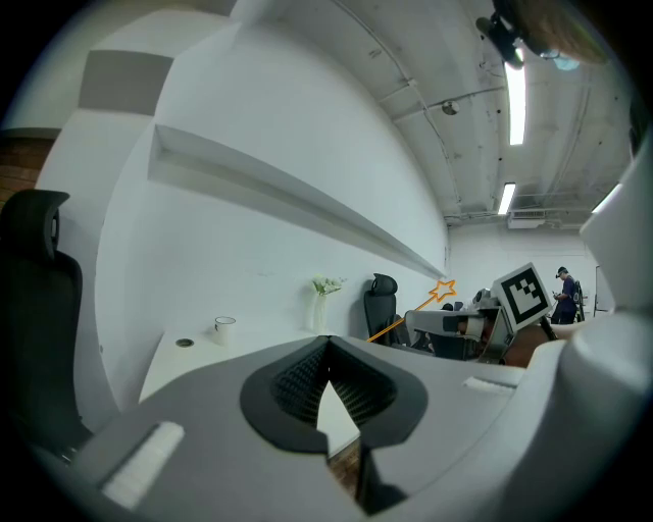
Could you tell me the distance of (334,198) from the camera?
77.5cm

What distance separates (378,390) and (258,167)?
0.744 meters

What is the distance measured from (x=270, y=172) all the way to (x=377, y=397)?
0.746m

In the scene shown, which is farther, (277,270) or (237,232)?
(277,270)

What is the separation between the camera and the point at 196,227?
0.497 m

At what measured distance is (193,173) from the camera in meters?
0.466

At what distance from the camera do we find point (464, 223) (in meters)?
3.738

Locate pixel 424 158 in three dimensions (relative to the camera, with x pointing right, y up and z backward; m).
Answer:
(1.648, 1.720, -2.046)

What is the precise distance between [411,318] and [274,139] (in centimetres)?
77.9

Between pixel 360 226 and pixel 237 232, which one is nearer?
pixel 237 232

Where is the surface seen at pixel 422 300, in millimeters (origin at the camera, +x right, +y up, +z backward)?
(1787, -740, -2547)

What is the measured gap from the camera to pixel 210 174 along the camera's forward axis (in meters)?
0.515

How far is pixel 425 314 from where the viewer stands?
18.3 cm

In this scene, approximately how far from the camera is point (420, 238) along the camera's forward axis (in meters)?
1.850

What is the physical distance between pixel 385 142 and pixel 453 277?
4.434m

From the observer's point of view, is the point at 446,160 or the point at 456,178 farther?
the point at 456,178

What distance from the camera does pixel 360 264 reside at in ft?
3.930
